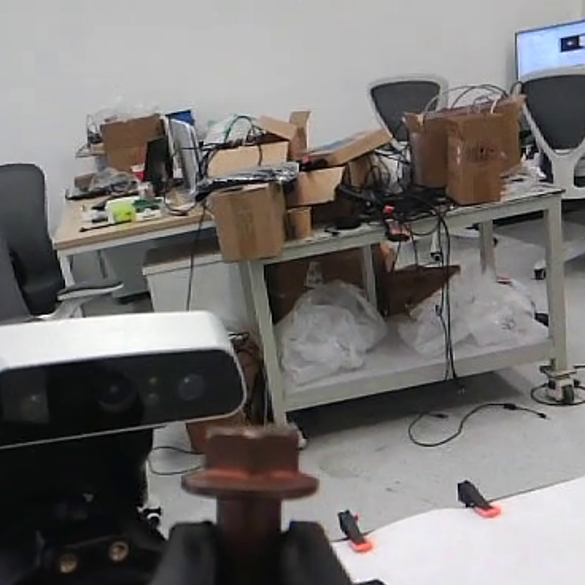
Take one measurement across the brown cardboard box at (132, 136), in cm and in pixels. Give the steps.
True size ~ 20.4 cm
Edge pixels: (130, 120), (138, 167)
Size in the image = sqrt((138 - 130)**2 + (167 - 120)**2) = 48 px
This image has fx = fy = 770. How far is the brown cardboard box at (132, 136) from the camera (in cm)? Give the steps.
Depth = focal length * true size / size in the image = 770 * 20.4 / 48 = 327.2 cm
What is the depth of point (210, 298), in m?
2.732
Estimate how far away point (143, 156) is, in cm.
349.8
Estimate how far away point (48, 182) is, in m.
3.572
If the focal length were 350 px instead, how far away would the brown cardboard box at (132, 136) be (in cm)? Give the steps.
Depth = focal length * true size / size in the image = 350 * 20.4 / 48 = 148.7 cm
